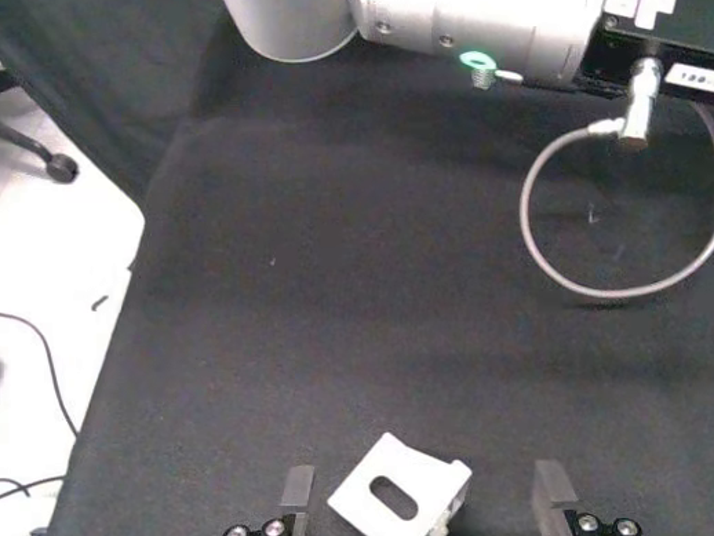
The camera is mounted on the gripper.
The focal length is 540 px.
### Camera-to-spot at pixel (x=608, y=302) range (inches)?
9.9

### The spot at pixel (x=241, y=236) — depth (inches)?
11.6

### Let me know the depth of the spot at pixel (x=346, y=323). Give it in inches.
10.2

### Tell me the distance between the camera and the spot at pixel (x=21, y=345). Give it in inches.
46.8

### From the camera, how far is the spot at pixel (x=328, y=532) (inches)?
8.1

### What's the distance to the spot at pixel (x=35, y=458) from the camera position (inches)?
40.5

